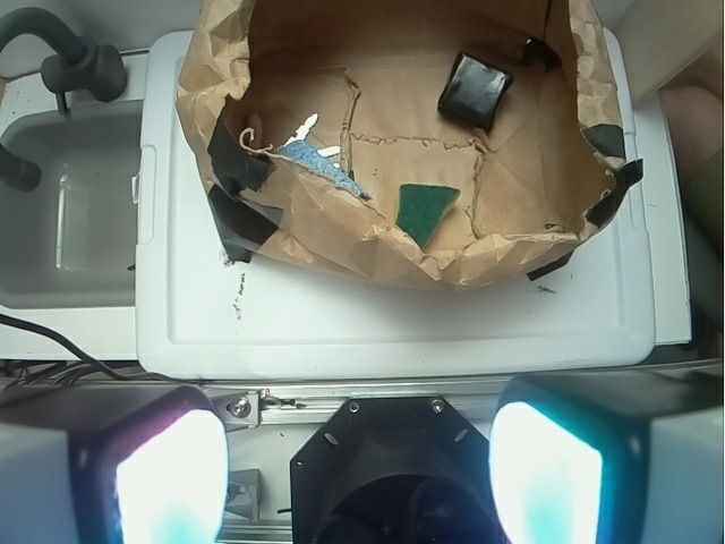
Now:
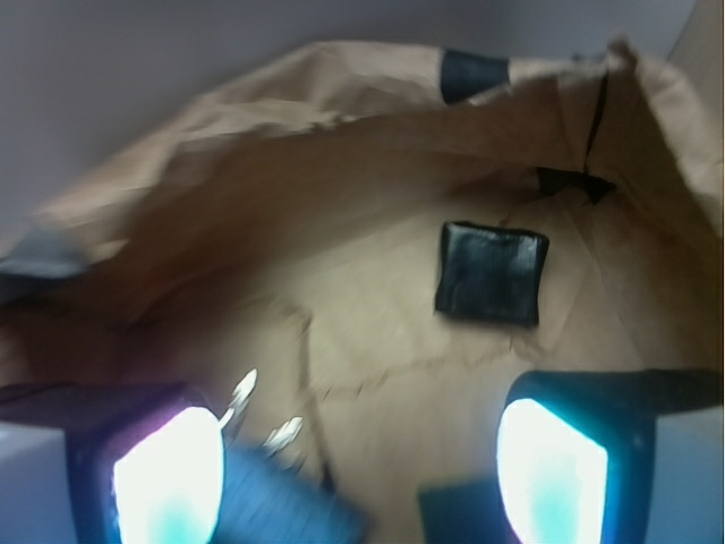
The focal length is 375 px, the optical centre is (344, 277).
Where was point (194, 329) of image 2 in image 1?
[283, 80]
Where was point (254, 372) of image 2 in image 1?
[316, 115]
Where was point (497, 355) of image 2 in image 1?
[464, 145]
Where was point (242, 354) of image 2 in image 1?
[312, 102]
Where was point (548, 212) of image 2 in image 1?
[521, 75]
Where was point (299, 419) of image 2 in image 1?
[339, 148]
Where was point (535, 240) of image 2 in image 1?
[506, 76]
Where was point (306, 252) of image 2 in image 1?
[369, 52]
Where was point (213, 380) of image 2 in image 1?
[288, 113]
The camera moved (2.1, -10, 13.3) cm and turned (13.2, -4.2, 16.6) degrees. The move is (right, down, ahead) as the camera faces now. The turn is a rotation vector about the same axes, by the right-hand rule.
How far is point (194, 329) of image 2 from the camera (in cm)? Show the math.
Same point in image 1: (283, 80)
Lens distortion: small
With the camera's turn undone = (283, 80) rotated by (-13.2, 4.2, -16.6) degrees = (278, 199)
Disparity in y = 199 − 329 = -130 px
Pixels from centre = 199 − 277 = -78 px
Depth = (focal length × move down − pixels from centre × move ahead) / disparity = (375 × (-10) − (-78) × 13.3) / (-130) = (-3750 − (-1037.4)) / (-130) = -2712.6 / (-130) = 20.9 cm
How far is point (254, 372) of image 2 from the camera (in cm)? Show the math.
Same point in image 1: (316, 115)
Lens distortion: small
With the camera's turn undone = (316, 115) rotated by (-13.2, 4.2, -16.6) degrees = (314, 219)
Disparity in y = 219 − 372 = -153 px
Pixels from centre = 219 − 277 = -58 px
Depth = (focal length × move down − pixels from centre × move ahead) / disparity = (375 × (-10) − (-58) × 13.3) / (-153) = (-3750 − (-771.4)) / (-153) = -2978.6 / (-153) = 19.5 cm
